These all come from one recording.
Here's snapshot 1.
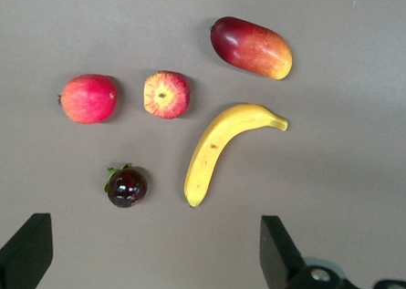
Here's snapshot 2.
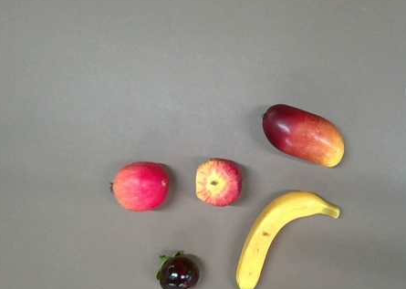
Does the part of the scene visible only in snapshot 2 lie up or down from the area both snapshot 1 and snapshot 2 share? up
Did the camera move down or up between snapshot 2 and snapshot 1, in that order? down
